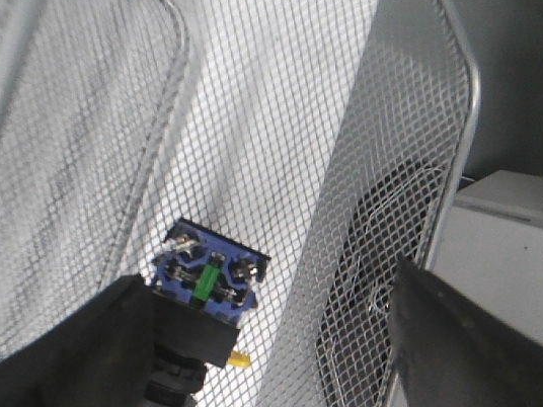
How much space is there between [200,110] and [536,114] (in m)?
1.075

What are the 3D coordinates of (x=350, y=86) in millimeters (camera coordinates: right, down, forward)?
(46, -69, 291)

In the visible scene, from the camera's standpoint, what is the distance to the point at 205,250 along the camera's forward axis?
168 millimetres

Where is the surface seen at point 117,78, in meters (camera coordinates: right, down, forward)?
(-0.086, -0.070, 0.277)

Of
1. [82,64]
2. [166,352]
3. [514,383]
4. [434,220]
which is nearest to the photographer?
[514,383]

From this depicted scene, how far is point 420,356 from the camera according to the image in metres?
0.102

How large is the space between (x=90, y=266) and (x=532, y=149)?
1.103 m

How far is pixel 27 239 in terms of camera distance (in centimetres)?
26.7

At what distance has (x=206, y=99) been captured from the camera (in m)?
0.282

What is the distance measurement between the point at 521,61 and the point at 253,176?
1.076 m

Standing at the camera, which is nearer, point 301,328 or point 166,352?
point 166,352

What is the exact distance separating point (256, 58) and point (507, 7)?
1072 millimetres

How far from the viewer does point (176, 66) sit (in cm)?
28.1

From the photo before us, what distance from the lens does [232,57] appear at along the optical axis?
0.284 m

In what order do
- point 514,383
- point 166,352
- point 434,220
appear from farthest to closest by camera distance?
1. point 434,220
2. point 166,352
3. point 514,383

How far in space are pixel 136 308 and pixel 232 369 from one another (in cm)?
19.4

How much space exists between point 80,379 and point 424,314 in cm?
6.4

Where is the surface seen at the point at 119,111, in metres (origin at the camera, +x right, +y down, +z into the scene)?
(-0.085, -0.051, 0.277)

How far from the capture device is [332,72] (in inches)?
11.39

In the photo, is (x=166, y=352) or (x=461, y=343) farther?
(x=166, y=352)

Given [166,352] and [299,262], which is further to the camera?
[299,262]

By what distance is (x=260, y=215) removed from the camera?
0.935ft

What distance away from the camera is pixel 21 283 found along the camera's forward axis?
267mm
